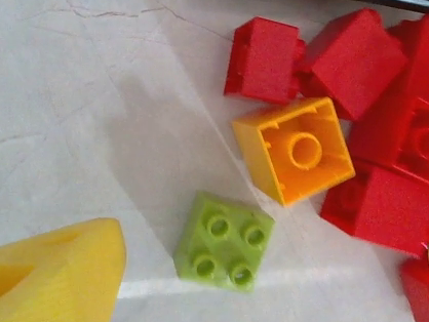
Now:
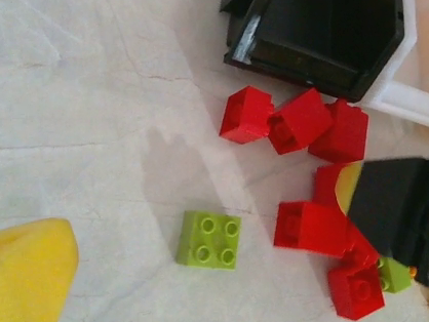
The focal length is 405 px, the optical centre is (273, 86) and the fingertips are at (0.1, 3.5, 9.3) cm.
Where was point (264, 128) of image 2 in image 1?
[288, 82]
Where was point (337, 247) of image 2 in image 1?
[414, 240]
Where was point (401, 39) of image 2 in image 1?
out of view
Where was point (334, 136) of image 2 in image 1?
[409, 85]
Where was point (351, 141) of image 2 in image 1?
out of view
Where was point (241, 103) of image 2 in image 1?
[248, 44]
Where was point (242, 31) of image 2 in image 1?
out of view
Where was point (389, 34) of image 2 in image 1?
out of view
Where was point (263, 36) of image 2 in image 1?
out of view
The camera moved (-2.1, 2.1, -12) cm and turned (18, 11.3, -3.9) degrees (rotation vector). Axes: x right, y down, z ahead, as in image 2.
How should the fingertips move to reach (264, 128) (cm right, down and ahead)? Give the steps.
Same point in image 1: (288, 82)
Lens distortion: small
Without the rotation = (288, 82) rotated by (-18, -11.3, 3.9) degrees = (201, 213)
Disparity in y = 213 - 128 = 85 px
Pixels from centre = 213 - 86 = 127 px
Depth = (focal length * move down - pixels from centre * move ahead) / disparity = (405 * 2.1 - 127 * (-12)) / 85 = (850.5 - (-1524)) / 85 = 2374.5 / 85 = 27.9 cm
Right of the camera = (x - centre x) * depth / focal length = (264 - 273) * 27.9 / 405 = -0.6 cm
Down from the camera = (y - centre y) * depth / focal length = (128 - 86) * 27.9 / 405 = 2.9 cm
Offset = (right, down, depth) - fingertips = (-0.6, 2.9, 27.9) - (0.1, 3.5, 9.3) = (-0.7, -0.6, 18.6) cm
Is that point where the fingertips would close? no
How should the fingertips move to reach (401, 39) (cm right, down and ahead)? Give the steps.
Same point in image 1: out of view, so can't triangulate
Estimated depth ~ 30.2 cm
Right of the camera = (x - centre x) * depth / focal length = (401 - 273) * 30.2 / 405 = 9.5 cm
Down from the camera = (y - centre y) * depth / focal length = (39 - 86) * 30.2 / 405 = -3.5 cm
Offset = (right, down, depth) - fingertips = (9.5, -3.5, 30.2) - (0.1, 3.5, 9.3) = (9.4, -7.0, 20.9) cm
Is that point where the fingertips would close? no
